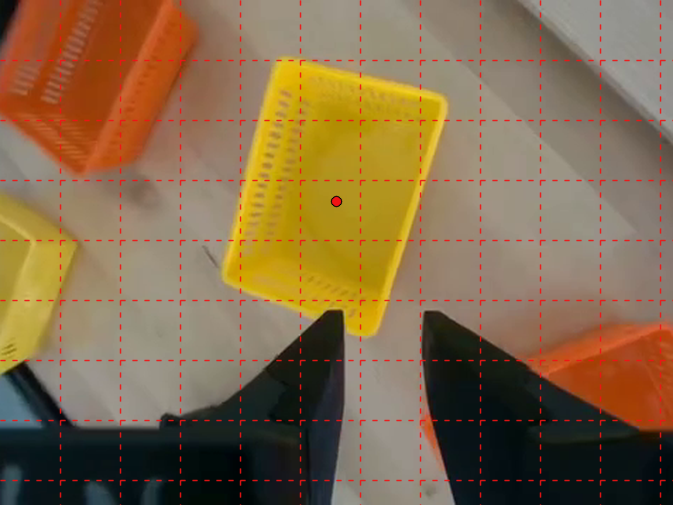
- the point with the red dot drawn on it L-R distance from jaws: left: 1.8 centimeters
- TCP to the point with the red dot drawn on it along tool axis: 23.2 centimeters
